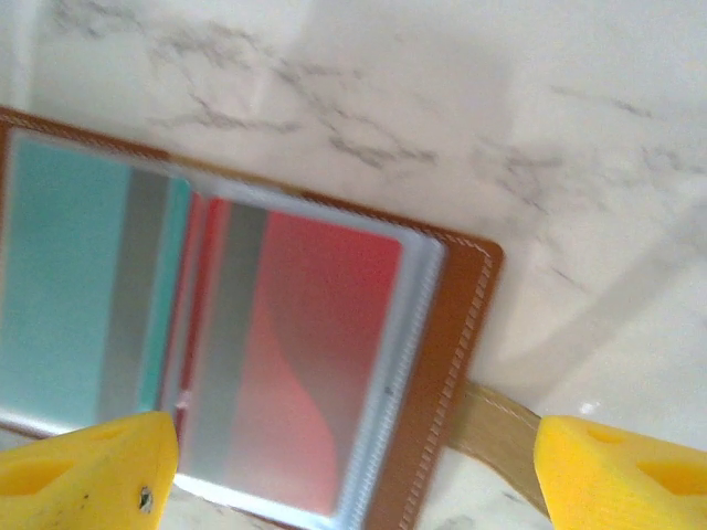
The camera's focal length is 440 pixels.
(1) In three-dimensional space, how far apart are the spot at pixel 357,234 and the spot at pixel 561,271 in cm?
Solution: 5.6
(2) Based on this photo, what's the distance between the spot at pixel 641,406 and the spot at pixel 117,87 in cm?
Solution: 17.9
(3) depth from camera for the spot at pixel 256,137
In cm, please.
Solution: 12.7
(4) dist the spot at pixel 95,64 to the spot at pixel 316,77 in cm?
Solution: 7.0
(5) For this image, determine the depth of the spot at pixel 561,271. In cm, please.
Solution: 11.8
